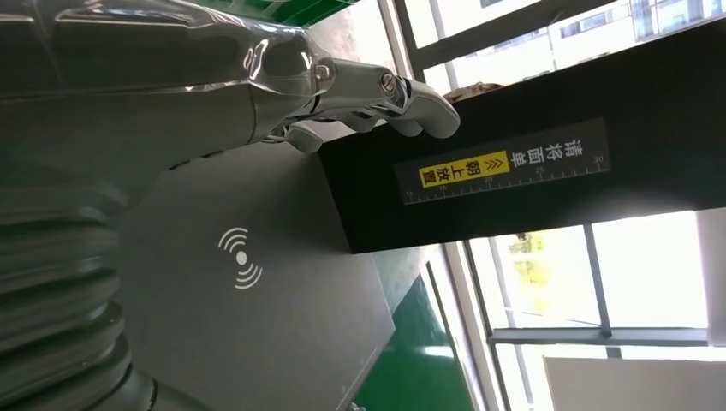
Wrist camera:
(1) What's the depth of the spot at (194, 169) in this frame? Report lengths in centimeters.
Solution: Maybe 26.5 cm.
